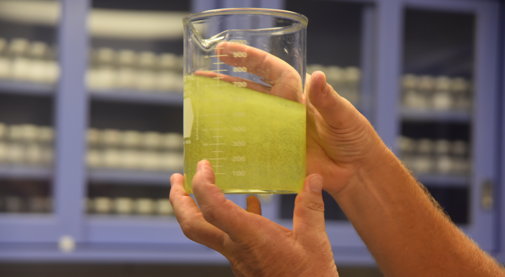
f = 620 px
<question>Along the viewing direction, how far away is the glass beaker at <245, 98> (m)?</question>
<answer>I'd estimate 0.488 m.</answer>
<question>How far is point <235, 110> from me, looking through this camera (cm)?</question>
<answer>Close to 48.6 cm.</answer>
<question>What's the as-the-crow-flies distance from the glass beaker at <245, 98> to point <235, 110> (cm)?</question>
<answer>1.2 cm or so.</answer>
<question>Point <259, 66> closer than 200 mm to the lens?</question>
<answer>no</answer>
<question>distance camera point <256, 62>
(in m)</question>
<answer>0.501 m, roughly.</answer>
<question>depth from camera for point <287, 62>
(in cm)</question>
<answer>Maybe 52.1 cm.</answer>
